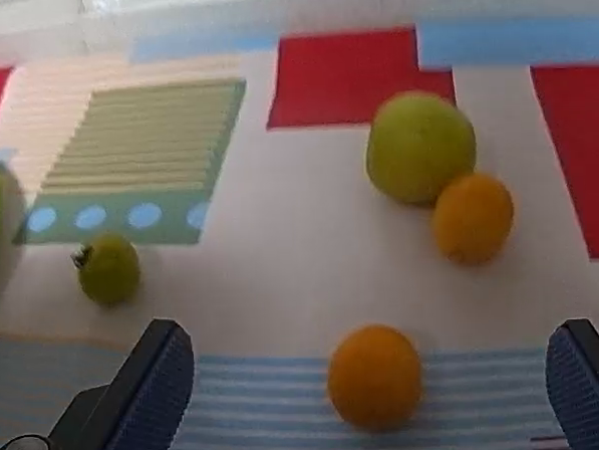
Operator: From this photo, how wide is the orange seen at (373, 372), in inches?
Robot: roughly 1.2 inches
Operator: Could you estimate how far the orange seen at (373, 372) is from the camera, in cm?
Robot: roughly 18.8 centimeters
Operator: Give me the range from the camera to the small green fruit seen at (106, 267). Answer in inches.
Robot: roughly 9.4 inches
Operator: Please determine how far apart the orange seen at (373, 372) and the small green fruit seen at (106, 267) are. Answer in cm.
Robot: roughly 12.3 centimeters
